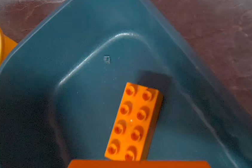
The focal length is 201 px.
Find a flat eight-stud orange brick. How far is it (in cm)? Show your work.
Location: (133, 120)
Endpoints: (116, 119), (153, 130)
Apparent span = √((153 − 116)² + (130 − 119)²) = 39 px
True span ≈ 3.3 cm
Distance from the camera = focal length × true span ÷ apparent span = 201 × 3.3 ÷ 39 = 17.0 cm
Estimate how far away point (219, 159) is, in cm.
15.5
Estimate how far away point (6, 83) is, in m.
0.187
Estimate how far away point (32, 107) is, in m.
0.207
